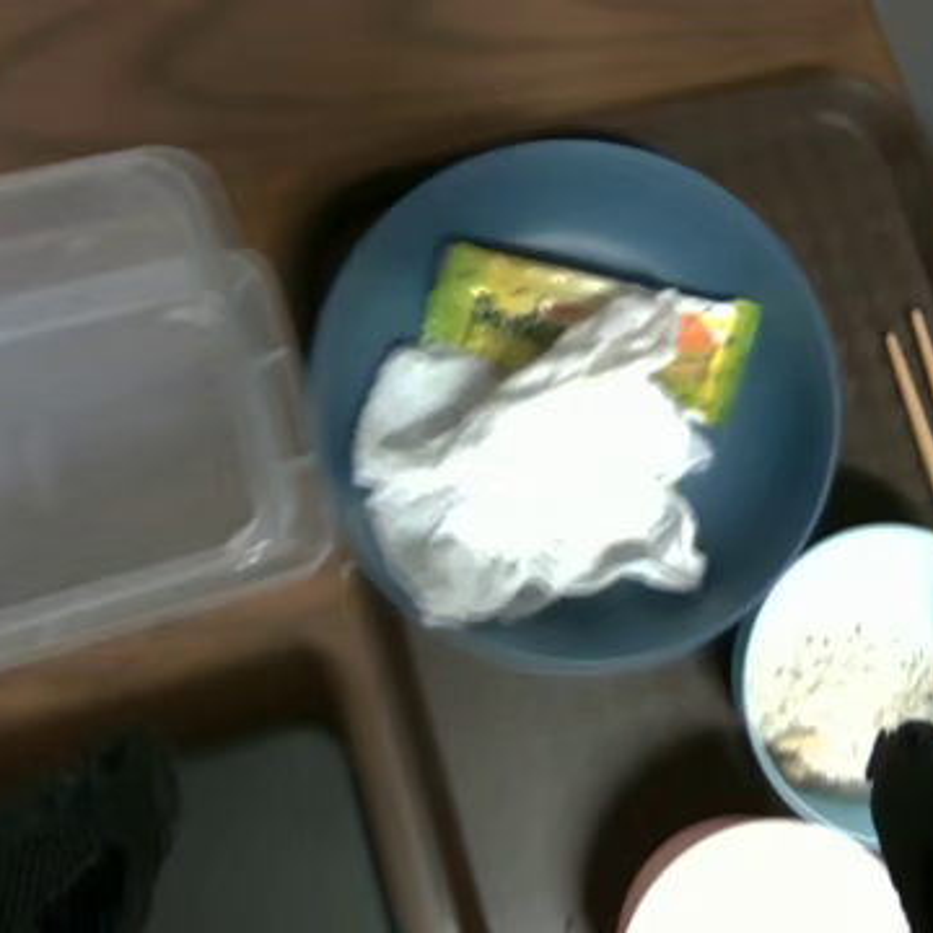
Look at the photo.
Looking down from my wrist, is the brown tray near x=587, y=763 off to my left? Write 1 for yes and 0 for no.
0

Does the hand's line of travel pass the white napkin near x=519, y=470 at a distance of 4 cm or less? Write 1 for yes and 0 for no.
0

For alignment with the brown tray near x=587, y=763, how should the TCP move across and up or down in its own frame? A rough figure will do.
The gripper should go 3 cm right and 19 cm down.

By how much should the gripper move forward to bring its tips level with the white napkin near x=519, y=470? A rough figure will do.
Looks like 22 cm.

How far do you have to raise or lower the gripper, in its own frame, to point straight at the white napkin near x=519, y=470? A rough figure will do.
Go 7 cm down.

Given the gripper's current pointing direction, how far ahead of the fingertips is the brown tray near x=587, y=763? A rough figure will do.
Still 19 cm.

